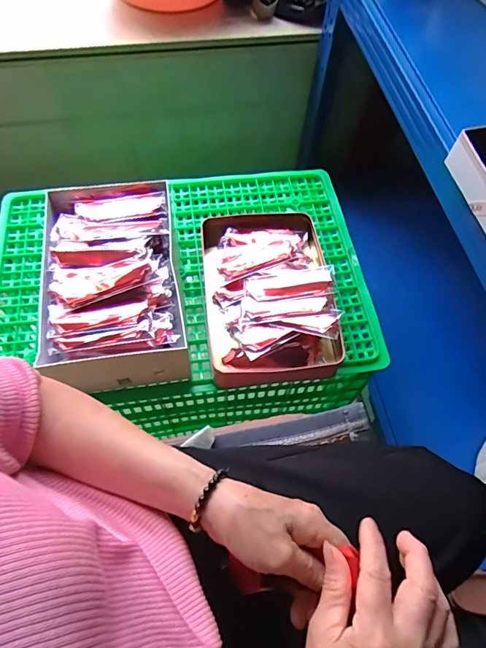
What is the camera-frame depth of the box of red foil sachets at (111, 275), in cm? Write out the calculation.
Edge pixels: (111, 184), (111, 390)
True size across the line of sight ≈ 32.3 cm
Apparent size = 390 - 184 = 206 px
Focal length ≈ 420 px
Distance from the camera = focal length * true size / apparent size = 420 * 32.3 / 206 = 65.9 cm
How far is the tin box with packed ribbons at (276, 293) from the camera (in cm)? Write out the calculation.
Edge pixels: (272, 214), (272, 382)
True size across the line of sight ≈ 28.4 cm
Apparent size = 382 - 214 = 168 px
Distance from the camera = focal length * true size / apparent size = 420 * 28.4 / 168 = 71.0 cm
